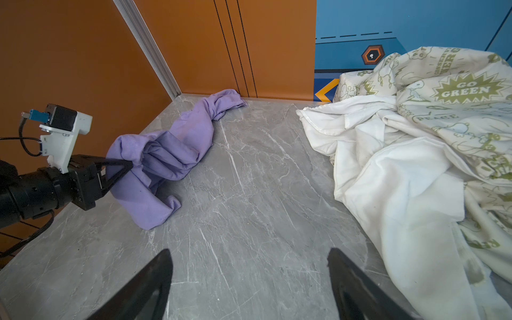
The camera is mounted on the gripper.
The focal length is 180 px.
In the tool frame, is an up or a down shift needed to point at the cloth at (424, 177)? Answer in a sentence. It's down in the gripper's frame.
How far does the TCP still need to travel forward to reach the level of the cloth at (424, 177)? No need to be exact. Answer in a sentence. I'd say 15cm.
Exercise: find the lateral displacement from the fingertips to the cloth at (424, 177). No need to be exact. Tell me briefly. Just about 25cm right.
